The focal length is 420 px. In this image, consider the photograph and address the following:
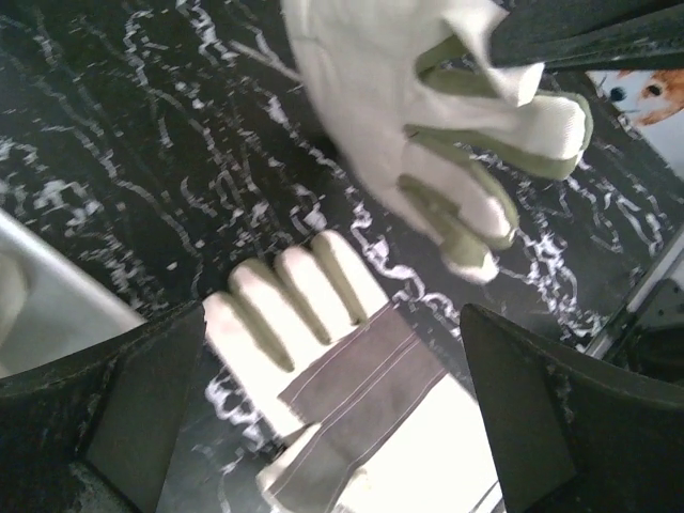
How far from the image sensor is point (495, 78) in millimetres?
148

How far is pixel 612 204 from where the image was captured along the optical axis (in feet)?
1.53

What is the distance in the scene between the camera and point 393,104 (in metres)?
0.20

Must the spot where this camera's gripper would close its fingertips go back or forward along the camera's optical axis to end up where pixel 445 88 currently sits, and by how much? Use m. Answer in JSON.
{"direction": "forward", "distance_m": 0.027}

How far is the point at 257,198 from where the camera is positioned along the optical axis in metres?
0.35

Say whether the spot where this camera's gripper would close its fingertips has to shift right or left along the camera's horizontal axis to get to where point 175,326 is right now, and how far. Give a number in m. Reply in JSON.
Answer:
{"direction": "left", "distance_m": 0.046}

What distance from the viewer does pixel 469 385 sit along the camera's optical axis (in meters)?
0.35

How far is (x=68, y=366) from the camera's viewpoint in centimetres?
8.8

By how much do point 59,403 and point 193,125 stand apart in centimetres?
32.2

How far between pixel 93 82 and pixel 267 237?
19.2cm

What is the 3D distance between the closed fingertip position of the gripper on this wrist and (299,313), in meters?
0.17

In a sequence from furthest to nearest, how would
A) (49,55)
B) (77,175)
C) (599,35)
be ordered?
1. (49,55)
2. (77,175)
3. (599,35)

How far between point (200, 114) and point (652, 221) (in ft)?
1.65

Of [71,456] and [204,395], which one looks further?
[204,395]

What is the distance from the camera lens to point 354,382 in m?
0.32

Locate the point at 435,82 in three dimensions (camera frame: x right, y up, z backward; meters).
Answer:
(0.044, 0.076, -0.179)

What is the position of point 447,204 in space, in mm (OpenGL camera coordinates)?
(56, 28, -207)

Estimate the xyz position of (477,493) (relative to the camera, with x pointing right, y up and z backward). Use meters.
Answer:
(0.112, -0.182, -0.324)

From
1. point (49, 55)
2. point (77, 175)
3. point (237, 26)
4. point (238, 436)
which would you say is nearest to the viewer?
point (238, 436)

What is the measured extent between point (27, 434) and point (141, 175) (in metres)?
0.30

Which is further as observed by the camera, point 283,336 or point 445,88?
point 283,336

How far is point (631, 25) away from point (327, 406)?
271 millimetres

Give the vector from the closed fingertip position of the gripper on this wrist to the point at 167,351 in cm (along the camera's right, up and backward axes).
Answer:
(-4.6, -0.7, 3.1)

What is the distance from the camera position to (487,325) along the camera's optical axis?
0.411 feet

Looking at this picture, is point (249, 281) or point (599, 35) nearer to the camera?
point (599, 35)

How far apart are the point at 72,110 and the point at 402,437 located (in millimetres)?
362

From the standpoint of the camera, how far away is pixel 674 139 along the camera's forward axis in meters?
0.55
